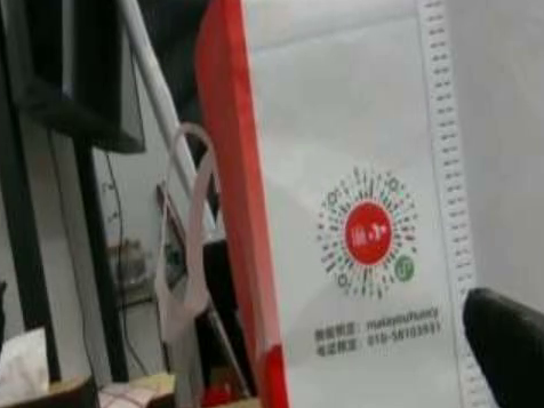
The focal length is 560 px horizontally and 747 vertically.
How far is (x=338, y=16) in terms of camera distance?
0.263 m

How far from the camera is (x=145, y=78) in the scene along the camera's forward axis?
1275mm

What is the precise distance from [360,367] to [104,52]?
41.71 inches

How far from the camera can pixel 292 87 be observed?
0.261 metres

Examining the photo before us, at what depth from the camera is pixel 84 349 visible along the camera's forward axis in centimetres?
132.6

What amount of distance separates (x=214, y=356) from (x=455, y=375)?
2617 millimetres

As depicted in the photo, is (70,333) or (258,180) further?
(70,333)

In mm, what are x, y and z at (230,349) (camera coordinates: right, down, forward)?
(-204, 531, 2649)

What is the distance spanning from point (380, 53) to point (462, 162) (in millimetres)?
52

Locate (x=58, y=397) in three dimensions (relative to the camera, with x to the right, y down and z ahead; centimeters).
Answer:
(-29.1, 19.8, 71.0)

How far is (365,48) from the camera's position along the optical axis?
26.4 cm

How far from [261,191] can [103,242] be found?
128.1 centimetres

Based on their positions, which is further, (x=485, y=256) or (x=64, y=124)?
(x=64, y=124)

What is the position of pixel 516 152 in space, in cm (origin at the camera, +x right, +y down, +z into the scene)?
(10.3, -1.5, 25.9)

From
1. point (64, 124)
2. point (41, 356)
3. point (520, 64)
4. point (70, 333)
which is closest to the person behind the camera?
point (520, 64)

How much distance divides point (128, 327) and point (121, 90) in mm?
659

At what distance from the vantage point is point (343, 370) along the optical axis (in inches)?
10.25

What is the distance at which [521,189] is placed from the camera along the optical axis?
10.18 inches

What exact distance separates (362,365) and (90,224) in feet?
4.183

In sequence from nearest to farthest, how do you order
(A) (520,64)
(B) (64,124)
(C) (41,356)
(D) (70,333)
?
(A) (520,64)
(C) (41,356)
(B) (64,124)
(D) (70,333)

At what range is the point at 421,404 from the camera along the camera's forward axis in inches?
10.29

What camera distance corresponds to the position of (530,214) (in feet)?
0.846

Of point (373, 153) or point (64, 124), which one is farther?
point (64, 124)
